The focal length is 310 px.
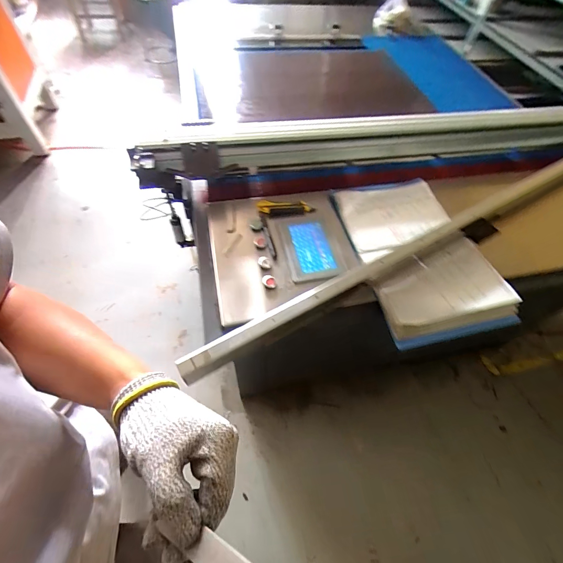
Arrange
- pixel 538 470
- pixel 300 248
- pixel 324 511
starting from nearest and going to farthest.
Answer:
pixel 300 248, pixel 324 511, pixel 538 470

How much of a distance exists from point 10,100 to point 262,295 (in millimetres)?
2348

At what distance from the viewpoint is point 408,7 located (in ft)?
5.092

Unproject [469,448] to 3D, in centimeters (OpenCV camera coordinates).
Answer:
(76.2, 67.7, 126.5)

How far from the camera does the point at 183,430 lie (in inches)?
9.03

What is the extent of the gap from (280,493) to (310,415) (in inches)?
11.30

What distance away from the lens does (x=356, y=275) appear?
642 mm

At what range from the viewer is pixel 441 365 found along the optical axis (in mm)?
1356

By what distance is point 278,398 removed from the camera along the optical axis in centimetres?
125.9

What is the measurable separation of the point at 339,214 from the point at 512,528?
4.309ft

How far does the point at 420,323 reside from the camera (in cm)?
67.4

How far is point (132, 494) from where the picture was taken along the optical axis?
2.444 ft

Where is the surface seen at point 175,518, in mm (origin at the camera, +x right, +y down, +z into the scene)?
(-69, 154, 202)

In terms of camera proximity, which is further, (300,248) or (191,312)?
(191,312)

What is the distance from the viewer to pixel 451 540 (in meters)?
1.099

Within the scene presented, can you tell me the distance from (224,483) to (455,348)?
135.9 centimetres

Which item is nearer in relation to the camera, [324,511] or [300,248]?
[300,248]

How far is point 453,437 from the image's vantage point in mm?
1277

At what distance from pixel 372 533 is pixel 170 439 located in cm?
122.1

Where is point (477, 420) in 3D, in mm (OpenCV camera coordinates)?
(819, 580, 1306)

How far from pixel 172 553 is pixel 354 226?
0.745 metres

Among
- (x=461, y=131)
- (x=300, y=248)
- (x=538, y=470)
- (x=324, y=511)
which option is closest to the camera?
(x=300, y=248)

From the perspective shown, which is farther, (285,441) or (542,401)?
(542,401)
